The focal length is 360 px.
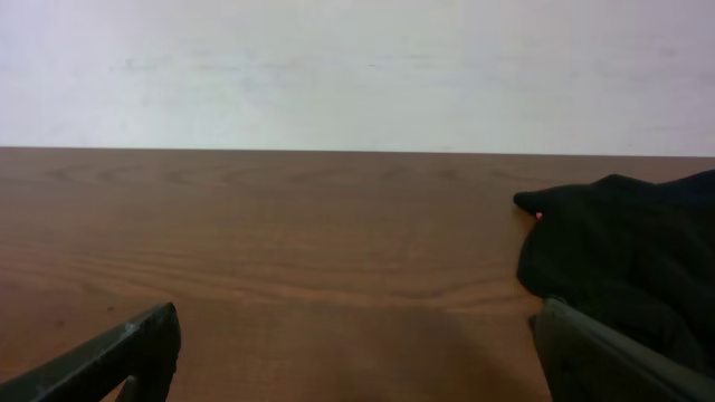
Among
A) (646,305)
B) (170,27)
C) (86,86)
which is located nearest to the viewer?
(646,305)

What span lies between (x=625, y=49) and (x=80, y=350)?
0.662m

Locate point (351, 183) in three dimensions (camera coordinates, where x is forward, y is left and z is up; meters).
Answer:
(0.523, 0.004, 0.023)

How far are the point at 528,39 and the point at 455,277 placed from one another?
0.374 metres

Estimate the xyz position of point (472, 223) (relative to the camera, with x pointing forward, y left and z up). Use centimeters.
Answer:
(42.9, -14.0, -2.9)

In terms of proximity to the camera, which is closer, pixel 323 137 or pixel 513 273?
pixel 513 273

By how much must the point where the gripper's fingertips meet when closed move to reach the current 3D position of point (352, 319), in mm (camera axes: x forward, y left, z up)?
(215, 1, -68)

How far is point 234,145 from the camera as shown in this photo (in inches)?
25.00

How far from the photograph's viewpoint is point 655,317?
0.264 metres

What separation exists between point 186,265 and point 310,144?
0.310 meters

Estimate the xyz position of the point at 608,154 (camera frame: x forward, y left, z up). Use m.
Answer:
(0.585, -0.414, 0.073)

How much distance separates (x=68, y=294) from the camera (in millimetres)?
343

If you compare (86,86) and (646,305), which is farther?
(86,86)

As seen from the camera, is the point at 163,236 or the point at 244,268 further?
the point at 163,236

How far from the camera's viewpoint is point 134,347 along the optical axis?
78mm

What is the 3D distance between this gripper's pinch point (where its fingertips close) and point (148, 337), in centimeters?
4.9

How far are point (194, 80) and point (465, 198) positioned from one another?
1.505 ft

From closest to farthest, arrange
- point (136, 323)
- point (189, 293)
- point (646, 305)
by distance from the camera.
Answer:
1. point (136, 323)
2. point (646, 305)
3. point (189, 293)

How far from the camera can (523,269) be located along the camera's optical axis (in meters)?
0.342

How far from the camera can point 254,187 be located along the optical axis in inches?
20.45

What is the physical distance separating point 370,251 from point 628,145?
483 millimetres

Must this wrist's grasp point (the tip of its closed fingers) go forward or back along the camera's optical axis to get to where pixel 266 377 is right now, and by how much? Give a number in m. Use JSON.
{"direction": "forward", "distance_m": 0.170}

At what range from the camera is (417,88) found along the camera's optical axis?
1.832 ft

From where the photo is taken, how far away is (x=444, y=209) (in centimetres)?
45.8

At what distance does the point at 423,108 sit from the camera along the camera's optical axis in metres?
0.574

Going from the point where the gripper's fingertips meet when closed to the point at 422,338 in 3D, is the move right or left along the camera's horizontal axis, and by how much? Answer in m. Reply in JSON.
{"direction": "right", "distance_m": 0.056}

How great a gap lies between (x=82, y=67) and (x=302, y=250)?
0.517 meters
